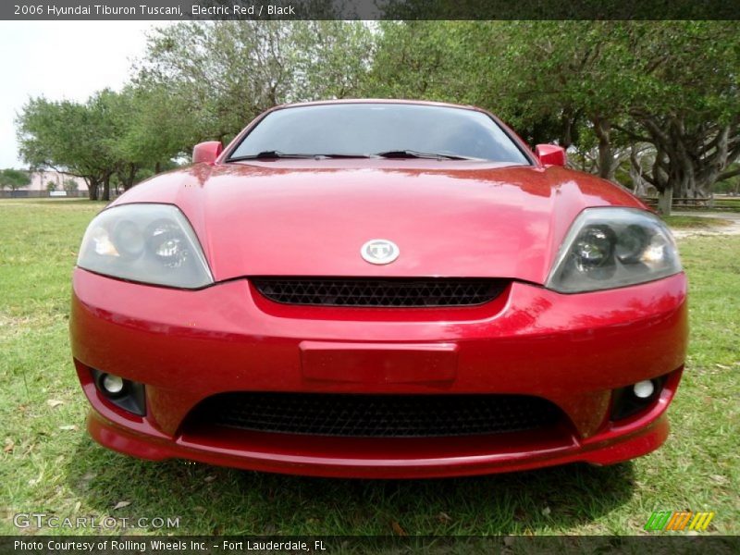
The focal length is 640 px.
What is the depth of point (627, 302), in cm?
166.5
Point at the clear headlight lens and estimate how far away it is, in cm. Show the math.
Pixel: (613, 251)
Edge pixels: (553, 265), (672, 238)
Size in the image = √((672 − 553)² + (265 − 238)²) = 122 px
Actual size ≈ 34.2 cm
Distance from the camera = focal length × actual size / size in the image = 640 × 34.2 / 122 = 179.4 cm
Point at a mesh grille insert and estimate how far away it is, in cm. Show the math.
Pixel: (377, 414)
Edge pixels: (191, 414), (561, 414)
Size in the image = 561 − 191 = 370 px
Actual size ≈ 99.8 cm
Distance from the camera = focal length × actual size / size in the image = 640 × 99.8 / 370 = 172.6 cm
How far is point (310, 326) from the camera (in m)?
1.56
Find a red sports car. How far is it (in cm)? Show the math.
Pixel: (380, 303)
Edge pixels: (75, 299), (685, 308)
Size in the image = √((685 − 75)² + (308 − 299)²) = 610 px
Actual size ≈ 163.1 cm
Distance from the camera = focal length × actual size / size in the image = 640 × 163.1 / 610 = 171.1 cm
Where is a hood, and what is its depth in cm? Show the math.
Pixel: (381, 208)
Edge pixels: (118, 201), (640, 204)
Size in the image = √((640 − 118)² + (204 − 201)²) = 522 px
Actual size ≈ 150.2 cm
Distance from the camera = focal length × actual size / size in the image = 640 × 150.2 / 522 = 184.2 cm
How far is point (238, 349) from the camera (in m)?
1.57
